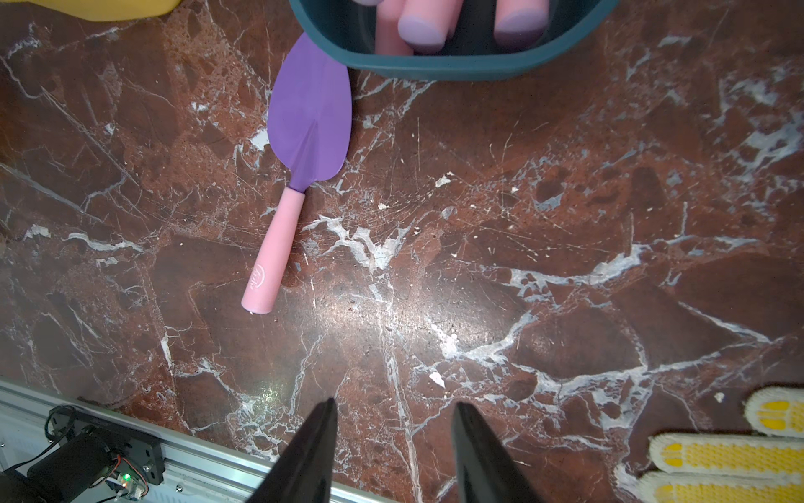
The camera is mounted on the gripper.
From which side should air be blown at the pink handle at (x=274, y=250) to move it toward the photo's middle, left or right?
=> left
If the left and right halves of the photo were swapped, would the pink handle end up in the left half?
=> no
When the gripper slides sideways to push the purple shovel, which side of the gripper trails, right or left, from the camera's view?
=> right
